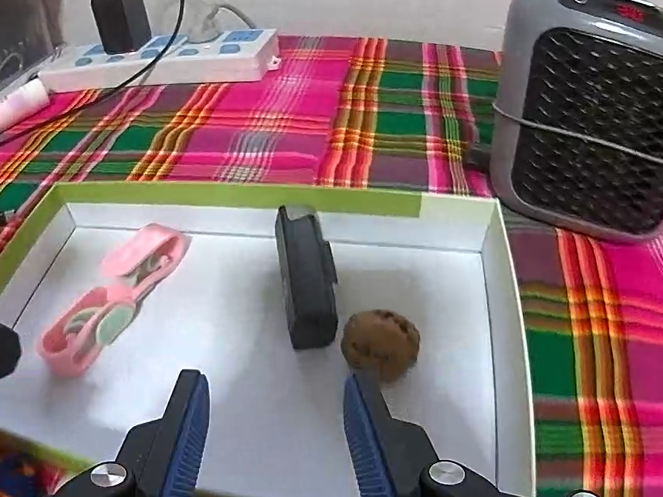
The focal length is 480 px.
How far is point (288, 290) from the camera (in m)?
0.196
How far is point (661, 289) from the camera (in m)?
0.195
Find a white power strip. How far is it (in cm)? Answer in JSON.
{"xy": [172, 61], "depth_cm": 39.9}
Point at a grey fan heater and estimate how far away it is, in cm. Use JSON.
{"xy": [607, 133], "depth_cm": 18.0}
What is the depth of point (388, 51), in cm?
42.3
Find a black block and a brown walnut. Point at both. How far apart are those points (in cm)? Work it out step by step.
Black block: pixel (306, 276), depth ≈ 19.5 cm
Brown walnut: pixel (381, 338), depth ≈ 17.3 cm
Gap across the image ≈ 3.5 cm
Depth gap = 19.5 − 17.3 = 2.2 cm
Total distance = √(gap across the image² + depth gap²) = √(3.5² + 2.2²) = 4.1 cm
